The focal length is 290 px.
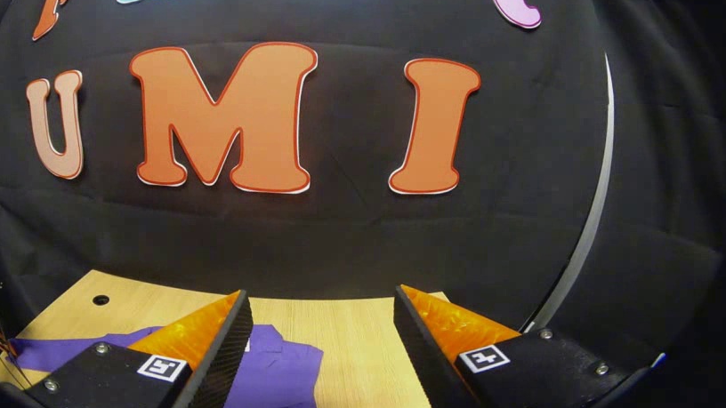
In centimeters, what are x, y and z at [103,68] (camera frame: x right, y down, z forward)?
(-48.6, -28.8, 31.3)

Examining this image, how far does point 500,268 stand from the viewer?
0.758 metres

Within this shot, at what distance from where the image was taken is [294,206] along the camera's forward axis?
1.769 ft

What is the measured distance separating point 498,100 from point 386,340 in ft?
2.098

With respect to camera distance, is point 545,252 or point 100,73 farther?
point 545,252

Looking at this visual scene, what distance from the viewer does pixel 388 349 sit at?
1.856ft

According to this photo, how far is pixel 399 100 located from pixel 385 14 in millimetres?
183

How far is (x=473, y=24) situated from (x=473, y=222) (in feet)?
1.635

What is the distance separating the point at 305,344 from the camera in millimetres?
550

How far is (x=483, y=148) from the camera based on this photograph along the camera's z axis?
22.20 inches

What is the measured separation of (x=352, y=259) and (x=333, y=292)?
144mm

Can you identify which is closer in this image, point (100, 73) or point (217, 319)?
point (217, 319)

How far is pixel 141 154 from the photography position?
1.369 feet

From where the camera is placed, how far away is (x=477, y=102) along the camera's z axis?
509 millimetres

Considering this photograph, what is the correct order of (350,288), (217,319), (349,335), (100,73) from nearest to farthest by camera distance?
(217,319)
(100,73)
(349,335)
(350,288)

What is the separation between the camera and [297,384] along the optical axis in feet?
1.404

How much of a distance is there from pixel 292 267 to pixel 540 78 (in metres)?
0.767

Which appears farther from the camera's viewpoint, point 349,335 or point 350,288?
point 350,288

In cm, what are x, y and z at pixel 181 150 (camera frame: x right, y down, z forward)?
(-32.5, -10.5, 43.0)

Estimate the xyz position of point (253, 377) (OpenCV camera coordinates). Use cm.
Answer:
(-18.3, 38.2, 41.8)

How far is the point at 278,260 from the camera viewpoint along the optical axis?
61.3 centimetres

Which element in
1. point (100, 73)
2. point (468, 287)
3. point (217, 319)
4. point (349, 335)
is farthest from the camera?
point (468, 287)

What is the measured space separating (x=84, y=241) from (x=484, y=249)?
42.66 inches
